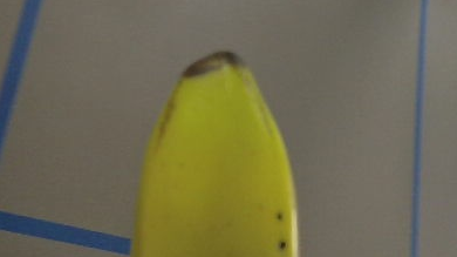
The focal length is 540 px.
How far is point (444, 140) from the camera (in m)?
0.493
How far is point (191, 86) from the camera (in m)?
0.119
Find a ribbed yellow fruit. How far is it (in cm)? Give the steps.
Pixel: (216, 236)
Opposite edges: (138, 203), (294, 203)
Size in the image = 294 - 138 = 156 px
Physical size ~ 3.2 cm
Distance = focal length * physical size / size in the image = 540 * 3.2 / 156 = 11.1 cm
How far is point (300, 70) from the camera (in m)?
0.419
